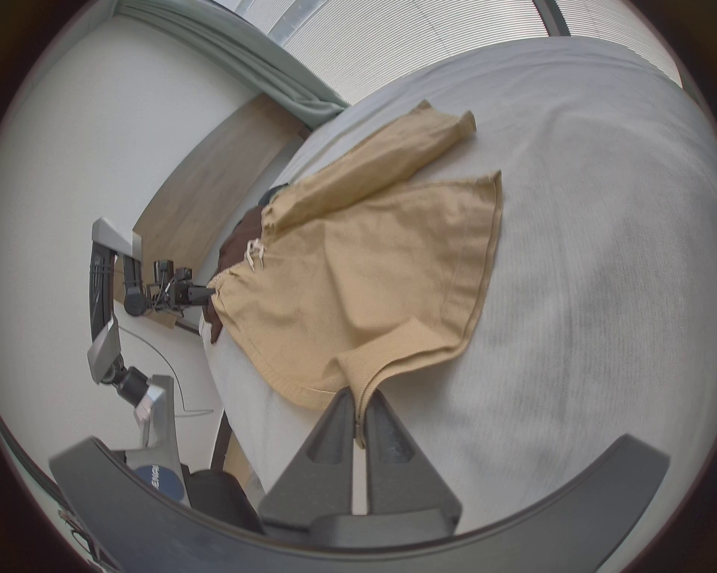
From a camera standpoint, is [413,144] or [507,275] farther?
[413,144]

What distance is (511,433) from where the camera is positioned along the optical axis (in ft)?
0.213

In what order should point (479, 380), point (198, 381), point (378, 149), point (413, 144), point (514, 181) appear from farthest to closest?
point (198, 381) > point (378, 149) > point (413, 144) > point (514, 181) > point (479, 380)

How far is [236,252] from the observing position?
19.15 inches

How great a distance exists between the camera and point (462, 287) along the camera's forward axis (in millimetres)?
119

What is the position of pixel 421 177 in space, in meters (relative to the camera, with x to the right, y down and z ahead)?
(0.072, -0.124, 0.194)

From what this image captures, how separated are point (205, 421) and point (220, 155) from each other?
4.936ft

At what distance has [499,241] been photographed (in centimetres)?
11.3

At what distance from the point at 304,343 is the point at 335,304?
0.166 ft

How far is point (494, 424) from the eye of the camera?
73 millimetres

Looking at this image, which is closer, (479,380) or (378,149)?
(479,380)

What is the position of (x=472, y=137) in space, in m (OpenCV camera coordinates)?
(0.131, -0.170, 0.165)

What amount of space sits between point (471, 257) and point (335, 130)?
2.820 ft

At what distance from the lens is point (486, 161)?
5.60 inches

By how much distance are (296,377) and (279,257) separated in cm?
21.1

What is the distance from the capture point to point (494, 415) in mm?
75

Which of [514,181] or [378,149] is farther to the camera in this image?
[378,149]

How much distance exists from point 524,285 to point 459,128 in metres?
0.180

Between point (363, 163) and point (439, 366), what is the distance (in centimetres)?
23.9

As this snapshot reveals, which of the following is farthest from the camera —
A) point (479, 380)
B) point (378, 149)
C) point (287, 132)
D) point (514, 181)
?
point (287, 132)

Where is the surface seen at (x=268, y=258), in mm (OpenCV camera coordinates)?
(-164, -54, 338)

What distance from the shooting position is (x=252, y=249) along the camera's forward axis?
390 mm

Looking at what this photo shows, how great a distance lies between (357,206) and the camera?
244mm
